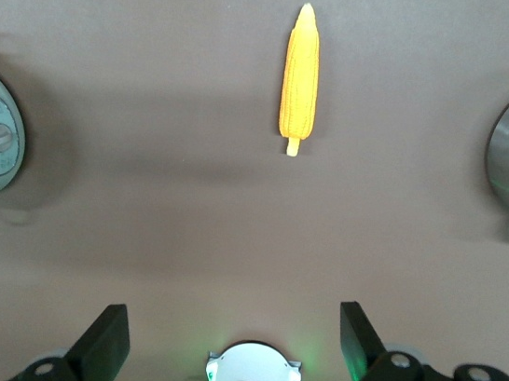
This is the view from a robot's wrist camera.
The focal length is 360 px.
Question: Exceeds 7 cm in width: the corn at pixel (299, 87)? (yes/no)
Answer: No.

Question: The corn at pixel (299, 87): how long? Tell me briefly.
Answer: Maybe 21.2 cm.

